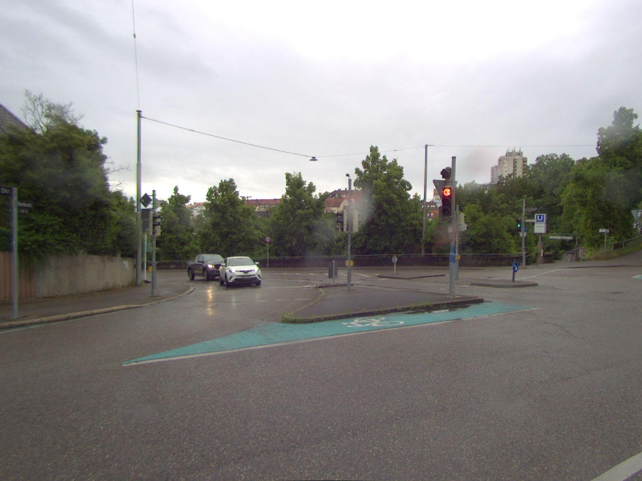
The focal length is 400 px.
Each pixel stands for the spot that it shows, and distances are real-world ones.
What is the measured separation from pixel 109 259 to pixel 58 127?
6760 millimetres

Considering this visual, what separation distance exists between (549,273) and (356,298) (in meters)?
13.3

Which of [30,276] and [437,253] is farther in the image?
[437,253]

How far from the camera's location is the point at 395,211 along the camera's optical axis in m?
33.2

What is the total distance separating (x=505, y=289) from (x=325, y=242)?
88.4ft

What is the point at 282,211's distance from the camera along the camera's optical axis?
40.0m

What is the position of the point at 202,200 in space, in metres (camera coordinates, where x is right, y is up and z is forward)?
(-13.16, 4.32, 44.32)

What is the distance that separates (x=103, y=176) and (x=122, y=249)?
15.0ft

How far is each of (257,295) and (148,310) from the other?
13.8 ft

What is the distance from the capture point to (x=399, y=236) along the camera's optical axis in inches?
1312

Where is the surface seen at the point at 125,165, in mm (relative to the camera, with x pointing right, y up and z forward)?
(-8567, 3176, 17561)

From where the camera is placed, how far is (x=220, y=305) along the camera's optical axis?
1147 centimetres

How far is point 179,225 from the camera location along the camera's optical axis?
4916cm

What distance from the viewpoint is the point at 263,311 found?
33.1 feet

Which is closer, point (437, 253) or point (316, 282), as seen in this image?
point (316, 282)

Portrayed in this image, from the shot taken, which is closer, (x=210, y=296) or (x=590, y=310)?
(x=590, y=310)

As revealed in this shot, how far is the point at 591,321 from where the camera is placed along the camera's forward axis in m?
7.61

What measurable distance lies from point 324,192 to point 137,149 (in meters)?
21.6

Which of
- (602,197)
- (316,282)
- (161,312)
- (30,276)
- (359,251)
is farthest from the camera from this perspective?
(359,251)

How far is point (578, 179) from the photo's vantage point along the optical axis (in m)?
33.9

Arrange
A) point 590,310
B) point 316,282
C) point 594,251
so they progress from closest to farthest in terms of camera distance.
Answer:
point 590,310, point 316,282, point 594,251

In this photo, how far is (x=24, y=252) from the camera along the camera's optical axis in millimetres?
13318

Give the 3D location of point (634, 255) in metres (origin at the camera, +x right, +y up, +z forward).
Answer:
(21.52, -1.01, 26.65)
